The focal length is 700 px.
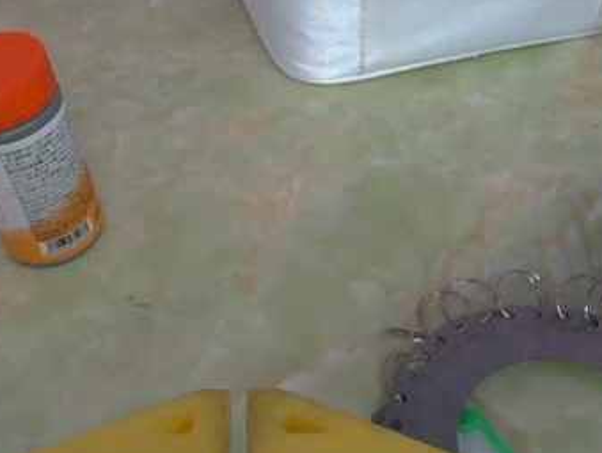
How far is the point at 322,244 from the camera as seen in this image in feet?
1.150

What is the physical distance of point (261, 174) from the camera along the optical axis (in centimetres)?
38.5

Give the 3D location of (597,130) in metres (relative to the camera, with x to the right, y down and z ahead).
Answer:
(0.163, -0.054, 0.400)

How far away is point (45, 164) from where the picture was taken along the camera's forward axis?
299 mm

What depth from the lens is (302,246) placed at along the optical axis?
35.0 cm

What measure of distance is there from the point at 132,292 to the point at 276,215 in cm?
8.4

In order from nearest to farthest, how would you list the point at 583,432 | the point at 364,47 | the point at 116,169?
the point at 583,432 < the point at 116,169 < the point at 364,47

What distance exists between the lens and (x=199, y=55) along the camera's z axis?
466 mm

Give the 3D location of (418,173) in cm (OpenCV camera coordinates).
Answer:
(6.2, -2.9, 38.1)

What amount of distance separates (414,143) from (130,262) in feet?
0.560

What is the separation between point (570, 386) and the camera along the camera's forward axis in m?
0.297

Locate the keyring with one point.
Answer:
(549, 338)

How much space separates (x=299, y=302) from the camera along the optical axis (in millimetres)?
327

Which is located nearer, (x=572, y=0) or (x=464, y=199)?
(x=464, y=199)

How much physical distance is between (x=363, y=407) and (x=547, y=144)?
19.0 centimetres

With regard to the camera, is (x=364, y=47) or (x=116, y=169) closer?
(x=116, y=169)

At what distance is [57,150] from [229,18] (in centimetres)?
23.5

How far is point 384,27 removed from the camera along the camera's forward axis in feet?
1.351
